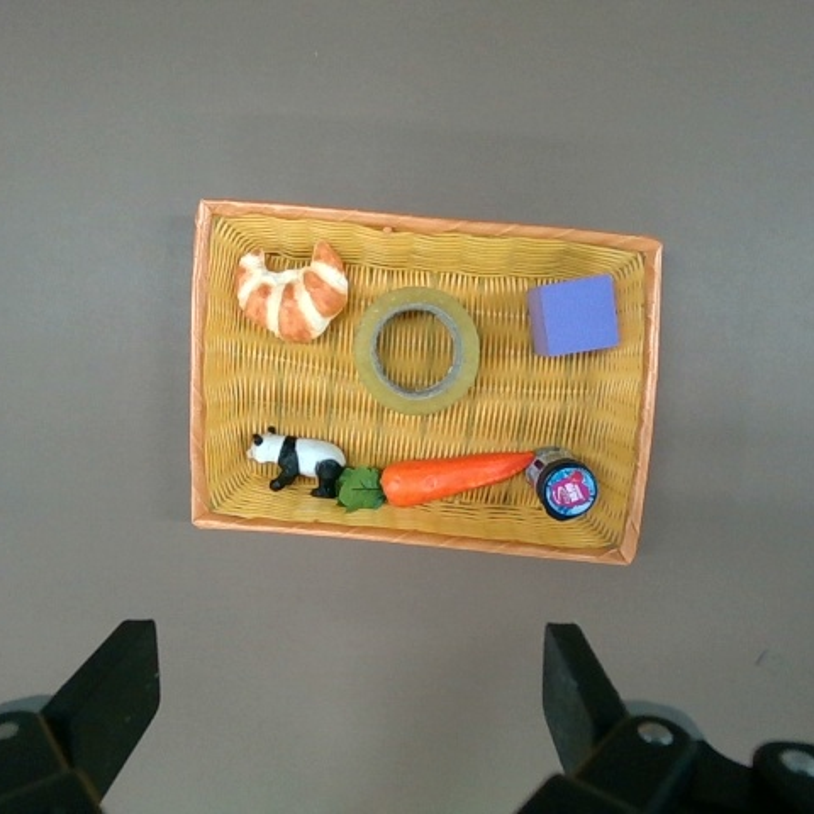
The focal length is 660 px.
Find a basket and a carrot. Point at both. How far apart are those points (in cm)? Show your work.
Basket: at (584, 402), depth ≈ 61.7 cm
Carrot: at (411, 482), depth ≈ 60.5 cm
Gap in the image plane ≈ 17.9 cm
Depth gap = 61.7 − 60.5 = 1.2 cm
Total distance = √(gap in the image plane² + depth gap²) = √(17.9² + 1.2²) = 17.9 cm
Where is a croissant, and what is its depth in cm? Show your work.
Pixel: (294, 304)
Opposite edges: (238, 302), (347, 286)
Span in the image = √((347 − 238)² + (302 − 286)²) = 110 px
True span ≈ 9.8 cm
Distance = focal length × true span ÷ span in the image = 660 × 9.8 ÷ 110 = 58.8 cm
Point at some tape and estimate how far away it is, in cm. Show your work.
Pixel: (414, 402)
Opposite edges: (416, 287), (416, 414)
Span in the image = 414 − 287 = 127 px
True span ≈ 11.3 cm
Distance = focal length × true span ÷ span in the image = 660 × 11.3 ÷ 127 = 58.7 cm
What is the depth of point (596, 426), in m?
0.611
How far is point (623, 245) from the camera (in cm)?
54.9
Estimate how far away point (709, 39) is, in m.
0.591
